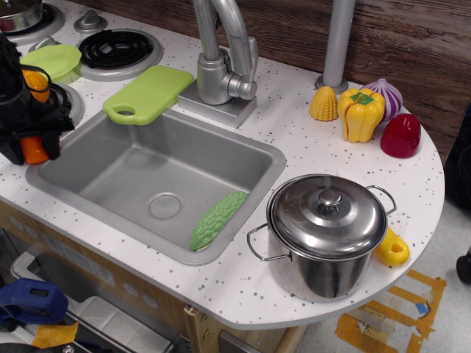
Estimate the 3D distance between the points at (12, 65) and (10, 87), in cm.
2.4
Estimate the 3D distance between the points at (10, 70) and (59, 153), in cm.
12.2
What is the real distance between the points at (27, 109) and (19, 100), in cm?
2.5
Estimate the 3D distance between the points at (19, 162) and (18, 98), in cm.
11.0
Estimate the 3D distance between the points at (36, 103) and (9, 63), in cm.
8.6
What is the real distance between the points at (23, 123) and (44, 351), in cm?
31.1
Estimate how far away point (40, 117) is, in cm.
47.4
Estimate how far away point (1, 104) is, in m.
0.424
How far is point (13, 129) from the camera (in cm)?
46.5
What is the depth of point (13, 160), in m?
0.507
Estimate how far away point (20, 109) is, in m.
0.447
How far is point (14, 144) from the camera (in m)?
0.501
